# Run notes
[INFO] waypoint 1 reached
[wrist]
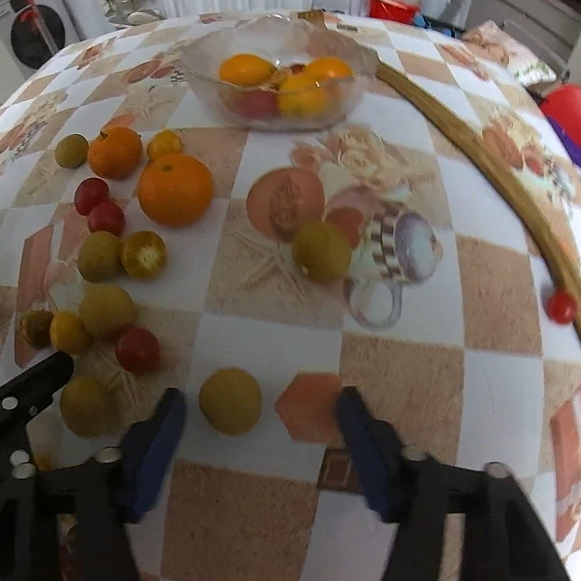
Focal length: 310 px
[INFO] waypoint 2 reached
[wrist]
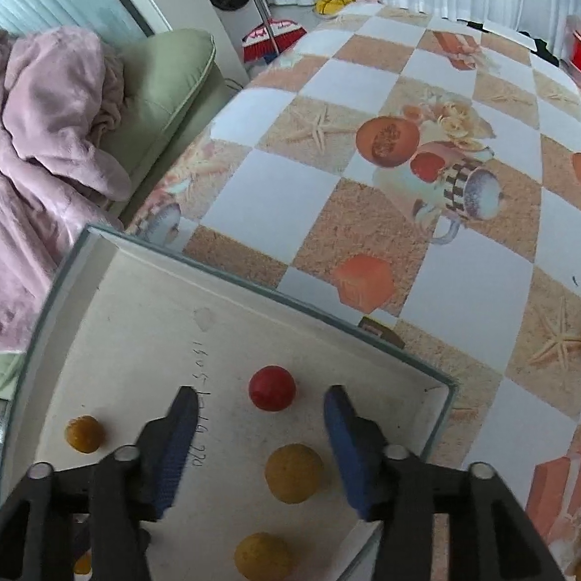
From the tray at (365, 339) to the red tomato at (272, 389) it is 4.2 cm.
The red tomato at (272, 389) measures 2.0 cm across.
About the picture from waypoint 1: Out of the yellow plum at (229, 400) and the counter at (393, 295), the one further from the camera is the counter.
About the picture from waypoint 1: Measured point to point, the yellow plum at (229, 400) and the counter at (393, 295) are 8.8 cm apart.
